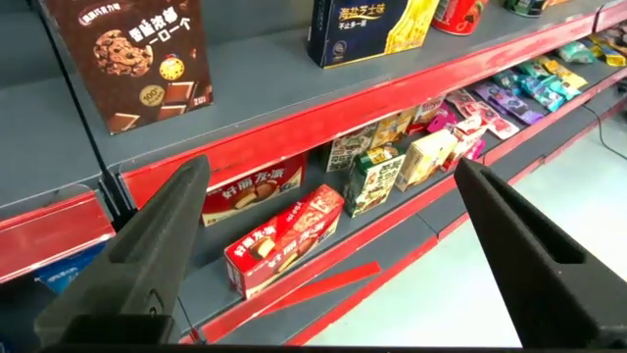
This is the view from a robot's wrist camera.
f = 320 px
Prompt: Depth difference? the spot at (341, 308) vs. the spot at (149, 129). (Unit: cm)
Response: 65.5

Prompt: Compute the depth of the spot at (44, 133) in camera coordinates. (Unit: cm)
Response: 23.8

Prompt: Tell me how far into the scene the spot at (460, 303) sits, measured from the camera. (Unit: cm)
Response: 118.8

